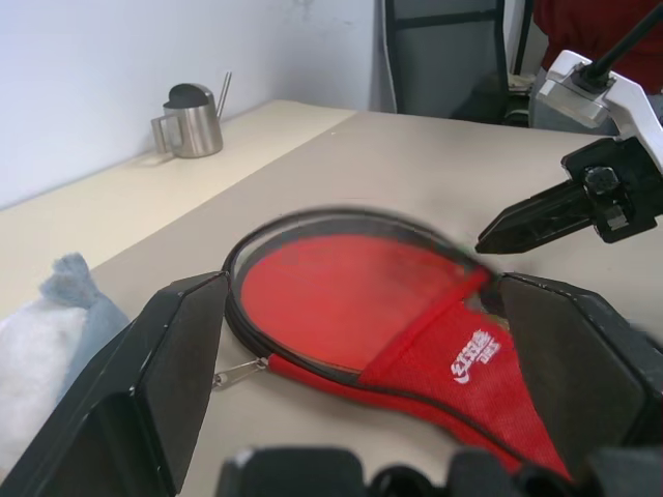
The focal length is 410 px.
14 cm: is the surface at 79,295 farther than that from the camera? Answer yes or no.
yes
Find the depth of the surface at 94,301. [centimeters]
21.0 cm
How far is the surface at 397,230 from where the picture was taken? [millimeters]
342 mm
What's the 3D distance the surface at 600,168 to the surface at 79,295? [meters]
0.290 m
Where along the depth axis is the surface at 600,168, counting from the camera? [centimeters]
23.0 cm
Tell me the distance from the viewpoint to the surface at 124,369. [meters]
0.061 m
